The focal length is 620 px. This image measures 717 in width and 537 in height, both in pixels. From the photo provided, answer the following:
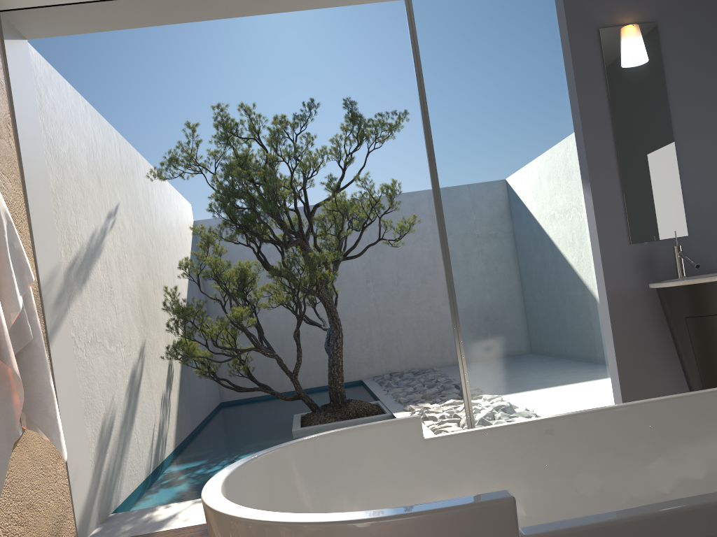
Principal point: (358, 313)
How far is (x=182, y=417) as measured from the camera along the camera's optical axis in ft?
21.4

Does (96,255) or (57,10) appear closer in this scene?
(57,10)

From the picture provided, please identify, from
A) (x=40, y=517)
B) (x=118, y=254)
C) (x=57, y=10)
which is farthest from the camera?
(x=118, y=254)

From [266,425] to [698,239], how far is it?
4728 mm

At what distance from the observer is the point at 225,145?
583cm

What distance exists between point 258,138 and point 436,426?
3.00 metres

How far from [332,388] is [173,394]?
1610mm

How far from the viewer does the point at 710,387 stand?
123 inches

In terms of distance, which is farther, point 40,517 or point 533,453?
point 40,517

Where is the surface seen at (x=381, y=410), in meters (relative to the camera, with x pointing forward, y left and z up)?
(6.64, -0.25, -1.04)

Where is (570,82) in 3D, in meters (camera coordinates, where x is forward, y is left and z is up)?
(3.66, -1.25, 1.36)

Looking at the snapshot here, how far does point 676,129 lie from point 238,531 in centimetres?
357

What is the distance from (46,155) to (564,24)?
3.22m

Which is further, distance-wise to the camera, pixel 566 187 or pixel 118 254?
pixel 118 254

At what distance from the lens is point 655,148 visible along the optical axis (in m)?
3.63

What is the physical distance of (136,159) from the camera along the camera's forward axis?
20.4ft

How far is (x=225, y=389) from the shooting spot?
9298mm

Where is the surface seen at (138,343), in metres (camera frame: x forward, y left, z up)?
(5.28, 1.87, -0.26)

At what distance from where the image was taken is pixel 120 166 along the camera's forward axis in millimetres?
5533

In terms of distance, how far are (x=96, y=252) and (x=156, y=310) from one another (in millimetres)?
1616

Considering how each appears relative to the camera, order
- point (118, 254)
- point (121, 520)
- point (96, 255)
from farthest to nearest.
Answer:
point (118, 254), point (96, 255), point (121, 520)

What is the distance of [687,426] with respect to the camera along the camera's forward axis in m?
1.99

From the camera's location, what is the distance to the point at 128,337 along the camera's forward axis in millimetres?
4995
